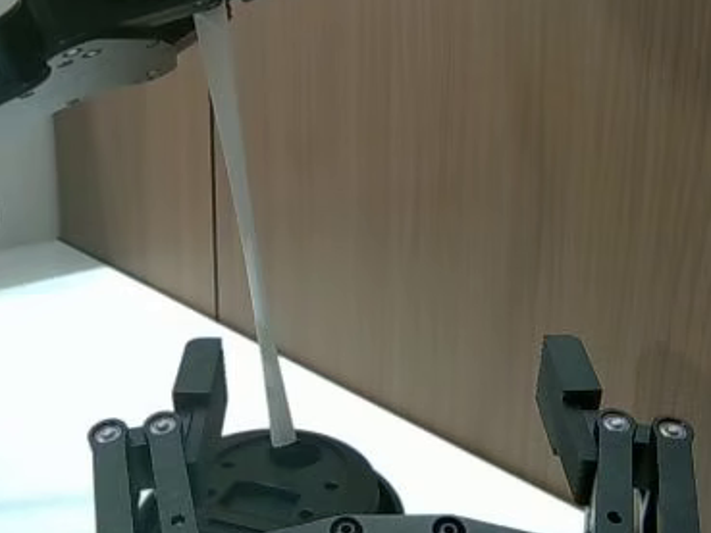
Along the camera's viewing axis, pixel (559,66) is 38cm out.
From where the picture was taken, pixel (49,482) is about 44cm away.
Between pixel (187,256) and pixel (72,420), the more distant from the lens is pixel (187,256).
